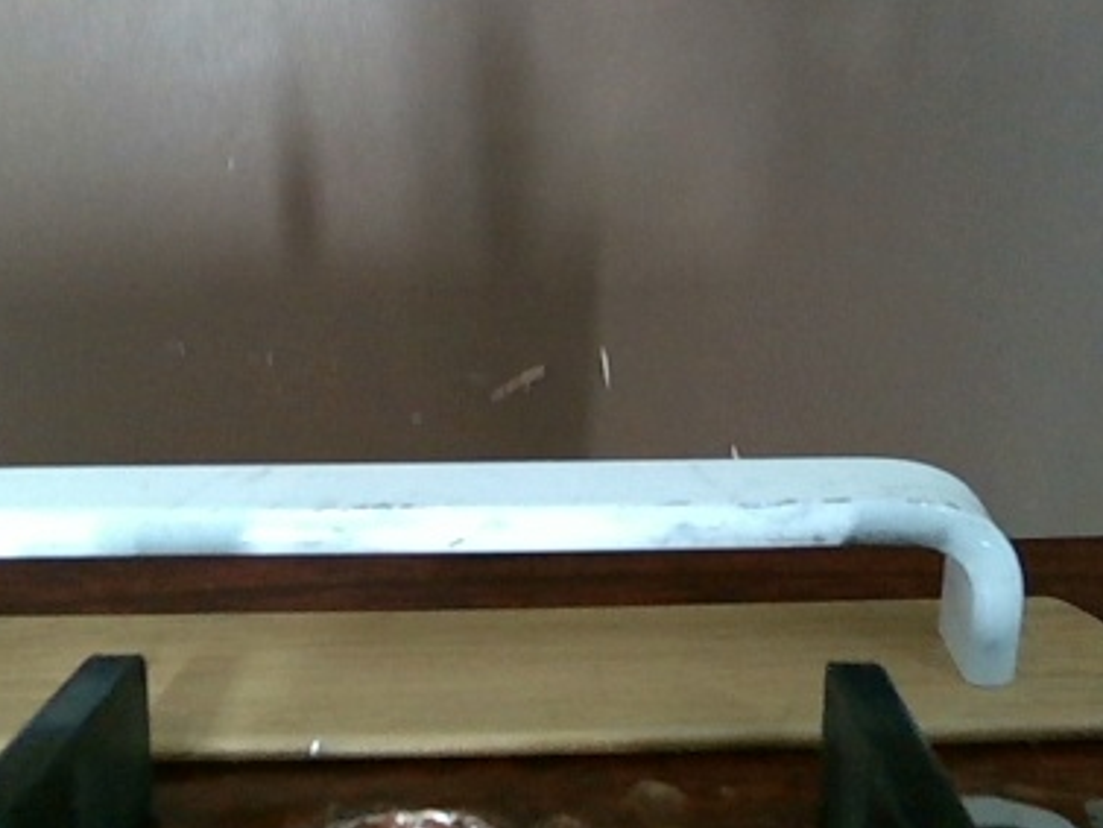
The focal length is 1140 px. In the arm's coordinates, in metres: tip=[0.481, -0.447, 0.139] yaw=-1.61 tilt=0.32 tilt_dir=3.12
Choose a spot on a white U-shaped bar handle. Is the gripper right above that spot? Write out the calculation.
White U-shaped bar handle: at (416, 528)
Spot straight below the gripper: (485, 690)
Error right in the image ≈ -0.006 m
Error up in the image ≈ 0.032 m
Image right, in the arm's axes = (cos(yaw), sin(yaw)) = (cos(-1.61), sin(-1.61)) = (-0.039, -0.999)
Image up, in the arm's axes = (-sin(yaw), cos(yaw)) = (0.999, -0.039)
Move = error right * image right + error up * image up = -0.006 * (-0.039, -0.999) + 0.032 * (0.999, -0.039) = (0.032, 0.005) m
Goal = tip + move = (0.481, -0.447) + (0.032, 0.005) = (0.513, -0.442) m
Distance to move = sqrt(0.032^2 + 0.005^2) = 0.032 m
Lined up (within 0.02 m)? 0.032 >= 0.02, so no
